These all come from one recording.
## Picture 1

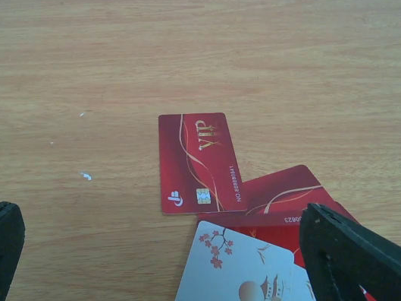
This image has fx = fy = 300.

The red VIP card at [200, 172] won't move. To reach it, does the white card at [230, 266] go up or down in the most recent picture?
up
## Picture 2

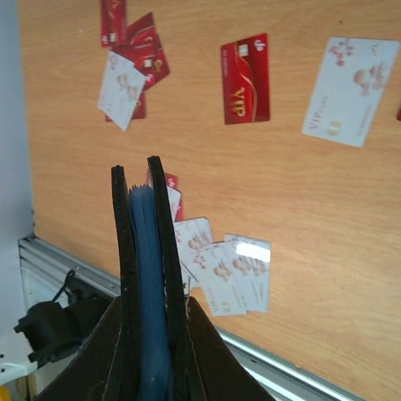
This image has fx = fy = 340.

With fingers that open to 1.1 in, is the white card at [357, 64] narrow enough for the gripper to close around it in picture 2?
no
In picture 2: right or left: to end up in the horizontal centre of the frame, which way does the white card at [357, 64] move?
left
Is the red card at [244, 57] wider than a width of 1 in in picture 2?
yes
